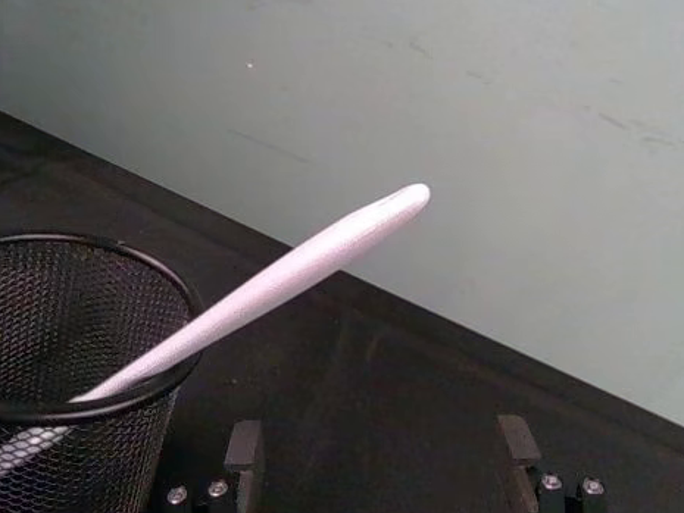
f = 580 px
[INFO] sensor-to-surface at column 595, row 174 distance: 0.659 m.
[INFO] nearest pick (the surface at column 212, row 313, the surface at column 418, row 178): The surface at column 212, row 313.
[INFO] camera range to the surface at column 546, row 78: 0.632 m.
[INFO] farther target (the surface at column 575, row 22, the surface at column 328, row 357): The surface at column 575, row 22.
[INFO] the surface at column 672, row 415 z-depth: 0.754 m.
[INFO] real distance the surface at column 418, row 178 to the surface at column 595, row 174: 0.205 m.
